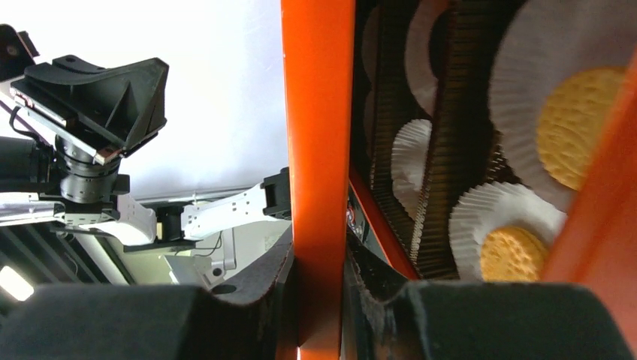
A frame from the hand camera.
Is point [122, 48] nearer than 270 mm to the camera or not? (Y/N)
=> N
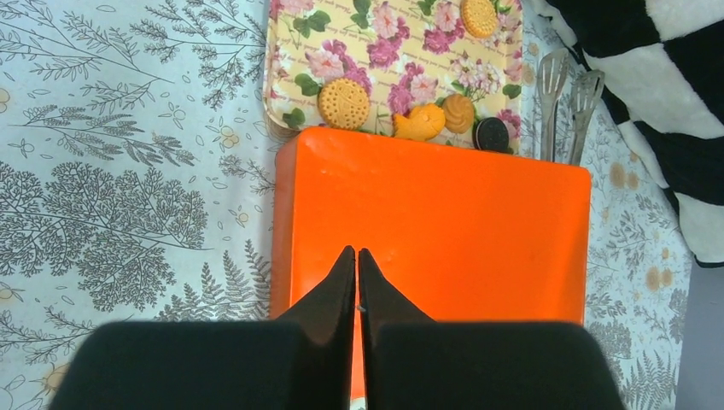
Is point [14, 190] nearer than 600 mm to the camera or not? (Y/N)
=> Y
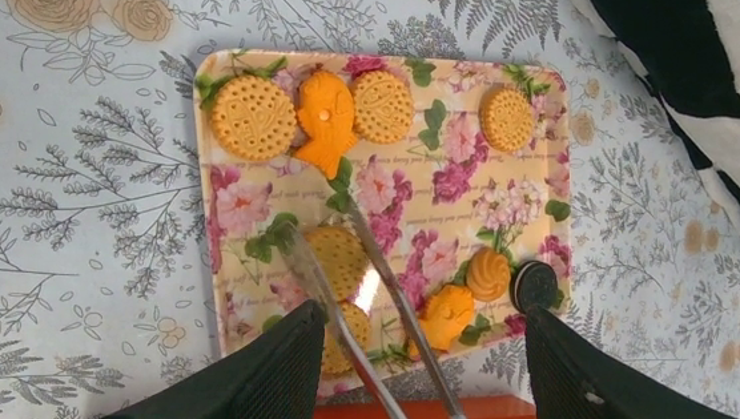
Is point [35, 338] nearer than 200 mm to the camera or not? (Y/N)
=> N
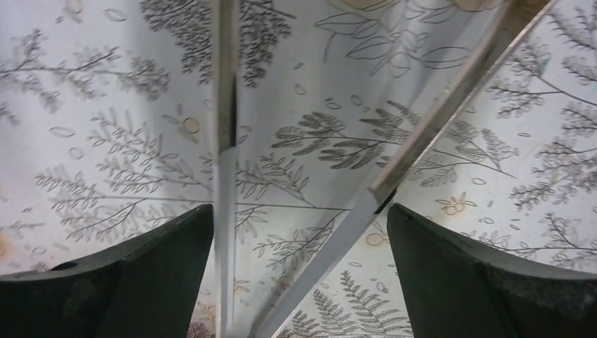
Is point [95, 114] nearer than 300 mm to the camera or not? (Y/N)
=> Y
